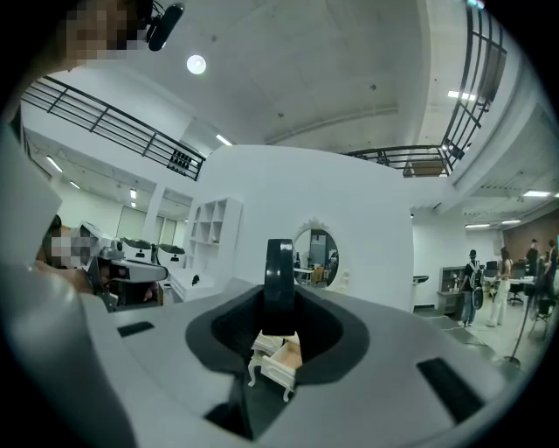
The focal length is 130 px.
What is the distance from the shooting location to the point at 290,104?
3600 millimetres

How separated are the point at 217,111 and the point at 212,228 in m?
4.479

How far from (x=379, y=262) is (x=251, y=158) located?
2.166 m

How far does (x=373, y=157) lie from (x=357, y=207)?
262.3 cm

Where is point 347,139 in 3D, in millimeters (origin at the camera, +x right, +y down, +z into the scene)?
(2764, -3318, 4445)

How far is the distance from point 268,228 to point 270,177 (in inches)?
27.43

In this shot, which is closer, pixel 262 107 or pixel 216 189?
pixel 216 189

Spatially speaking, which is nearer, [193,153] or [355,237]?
[355,237]

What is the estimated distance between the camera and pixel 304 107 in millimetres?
3632

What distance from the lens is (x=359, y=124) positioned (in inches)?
146.90

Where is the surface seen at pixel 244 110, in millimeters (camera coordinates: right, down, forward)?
(-1226, -4067, 3892)

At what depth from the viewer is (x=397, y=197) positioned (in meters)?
0.873

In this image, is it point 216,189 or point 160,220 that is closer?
point 216,189

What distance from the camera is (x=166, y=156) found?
267.1 cm

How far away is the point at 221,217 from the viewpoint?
1664 mm

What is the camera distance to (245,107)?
3.747 meters

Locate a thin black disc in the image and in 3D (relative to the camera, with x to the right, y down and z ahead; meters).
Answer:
[279,262], at (0.001, 0.031, 0.097)

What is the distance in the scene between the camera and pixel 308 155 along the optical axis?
56.99 inches
